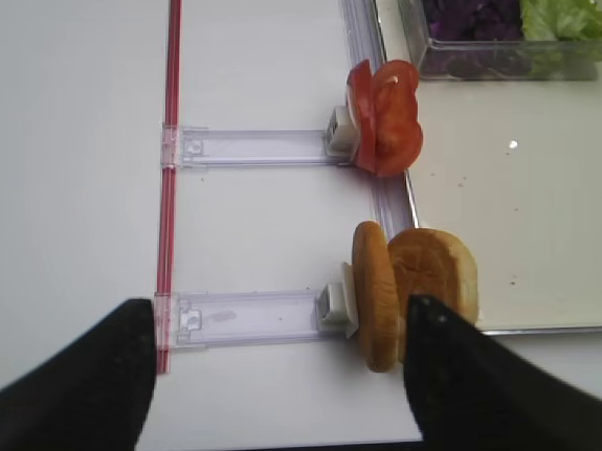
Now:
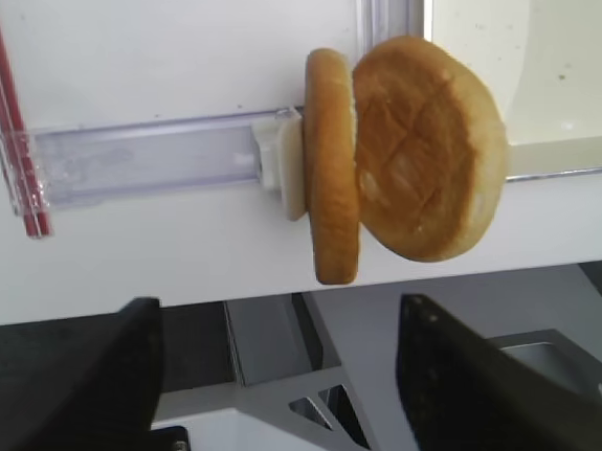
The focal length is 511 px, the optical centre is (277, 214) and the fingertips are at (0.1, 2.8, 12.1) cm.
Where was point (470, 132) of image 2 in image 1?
[450, 249]
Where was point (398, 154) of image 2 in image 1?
[414, 288]
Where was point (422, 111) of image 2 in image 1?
[422, 255]
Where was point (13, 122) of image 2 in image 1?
[165, 288]
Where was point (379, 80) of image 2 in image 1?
[396, 254]
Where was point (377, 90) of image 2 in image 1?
[395, 260]
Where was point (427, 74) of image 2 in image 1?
[421, 234]
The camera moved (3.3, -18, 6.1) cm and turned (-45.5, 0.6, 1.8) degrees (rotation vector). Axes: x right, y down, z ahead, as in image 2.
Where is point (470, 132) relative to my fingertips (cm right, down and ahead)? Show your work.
Match in image 1: (450, 249)
Lens distortion: small
Corrected for the turn = (450, 249) rotated by (45.5, -0.6, -1.8) degrees = (495, -247)
Disparity in y = -247 - 132 = -379 px
Pixels from centre = -247 - 214 = -461 px
Depth = (focal length * move down - pixels from centre * move ahead) / disparity = (511 * (-18) - (-461) * 6.1) / (-379) = (-9198 - (-2812.1)) / (-379) = -6385.9 / (-379) = 16.8 cm
Right of the camera = (x - centre x) * depth / focal length = (470 - 277) * 16.8 / 511 = 6.3 cm
Down from the camera = (y - centre y) * depth / focal length = (132 - 214) * 16.8 / 511 = -2.7 cm
Offset = (right, down, depth) - fingertips = (6.3, -2.7, 16.8) - (0.1, 2.8, 12.1) = (6.2, -5.5, 4.7) cm
Is that point where the fingertips would close? no
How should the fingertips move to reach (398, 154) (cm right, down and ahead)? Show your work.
Match in image 1: (414, 288)
Lens distortion: small
Corrected for the turn = (414, 288) rotated by (45.5, -0.6, -1.8) degrees = (436, -180)
Disparity in y = -180 - 154 = -334 px
Pixels from centre = -180 - 214 = -394 px
Depth = (focal length * move down - pixels from centre * move ahead) / disparity = (511 * (-18) - (-394) * 6.1) / (-334) = (-9198 - (-2403.4)) / (-334) = -6794.6 / (-334) = 20.3 cm
Right of the camera = (x - centre x) * depth / focal length = (398 - 277) * 20.3 / 511 = 4.8 cm
Down from the camera = (y - centre y) * depth / focal length = (154 - 214) * 20.3 / 511 = -2.4 cm
Offset = (right, down, depth) - fingertips = (4.8, -2.4, 20.3) - (0.1, 2.8, 12.1) = (4.7, -5.2, 8.2) cm
Is that point where the fingertips would close? no
